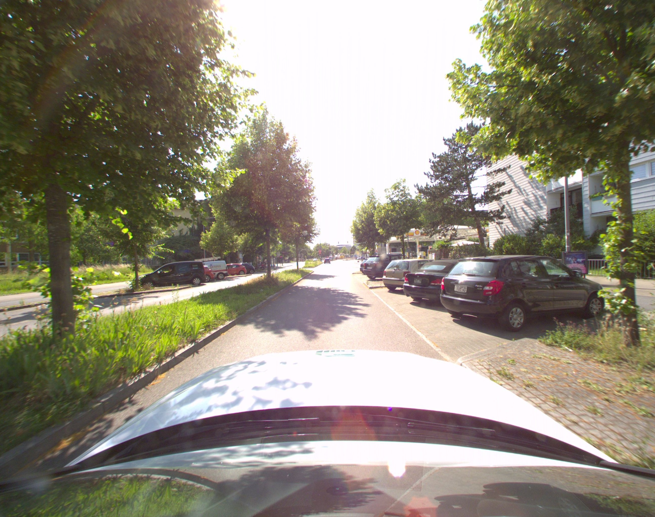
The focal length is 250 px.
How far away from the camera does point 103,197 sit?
3.26 metres

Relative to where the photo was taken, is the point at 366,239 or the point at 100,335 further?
the point at 366,239

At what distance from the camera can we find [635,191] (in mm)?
13808

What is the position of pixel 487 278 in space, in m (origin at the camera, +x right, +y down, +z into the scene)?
(3.12, 0.43, 4.94)

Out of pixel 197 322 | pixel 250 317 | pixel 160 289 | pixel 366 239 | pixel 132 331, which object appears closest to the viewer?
pixel 132 331

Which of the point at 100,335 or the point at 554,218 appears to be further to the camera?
the point at 554,218

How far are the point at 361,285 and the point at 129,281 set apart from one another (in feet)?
74.8

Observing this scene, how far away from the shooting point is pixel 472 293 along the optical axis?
5.13m

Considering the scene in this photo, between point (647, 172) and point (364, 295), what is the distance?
17502 millimetres

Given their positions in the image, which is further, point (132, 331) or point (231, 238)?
point (231, 238)

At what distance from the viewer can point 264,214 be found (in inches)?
484

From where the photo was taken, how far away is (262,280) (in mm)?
13515

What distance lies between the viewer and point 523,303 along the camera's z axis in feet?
16.6

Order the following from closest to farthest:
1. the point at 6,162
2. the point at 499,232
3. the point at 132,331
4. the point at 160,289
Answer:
1. the point at 6,162
2. the point at 132,331
3. the point at 160,289
4. the point at 499,232

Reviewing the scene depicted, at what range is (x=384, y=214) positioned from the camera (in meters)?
14.2

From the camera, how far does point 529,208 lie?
22.6 m

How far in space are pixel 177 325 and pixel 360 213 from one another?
2204 cm

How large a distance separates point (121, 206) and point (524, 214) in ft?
95.8

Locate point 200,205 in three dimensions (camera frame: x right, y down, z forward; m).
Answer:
(-2.27, -0.87, 4.21)

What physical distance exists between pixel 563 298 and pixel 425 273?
123 inches

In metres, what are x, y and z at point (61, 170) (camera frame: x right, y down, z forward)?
(-3.11, -0.99, 2.82)

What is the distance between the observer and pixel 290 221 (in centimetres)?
1383

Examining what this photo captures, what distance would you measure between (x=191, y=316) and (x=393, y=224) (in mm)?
10677
